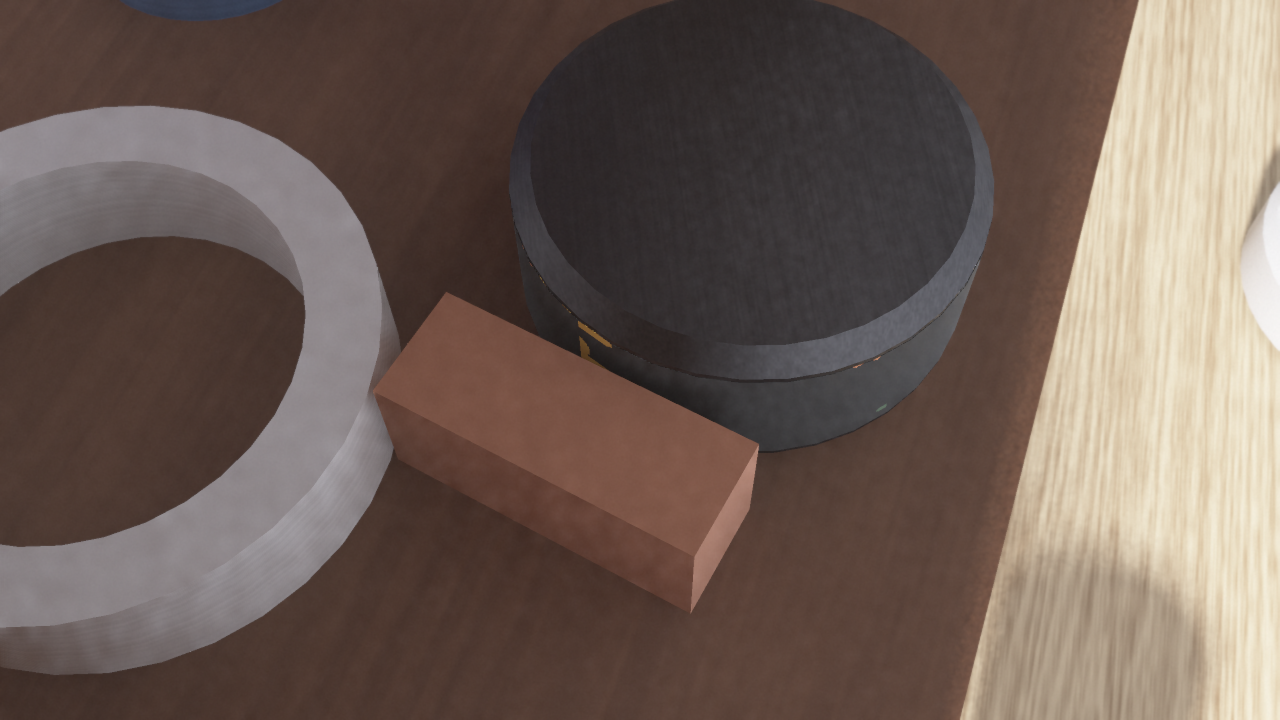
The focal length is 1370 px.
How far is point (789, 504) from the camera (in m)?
0.243
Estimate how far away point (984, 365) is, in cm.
25.6
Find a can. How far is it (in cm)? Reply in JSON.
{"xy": [752, 212], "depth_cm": 23.1}
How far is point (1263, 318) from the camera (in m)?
0.607
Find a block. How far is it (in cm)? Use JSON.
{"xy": [569, 449], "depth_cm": 22.0}
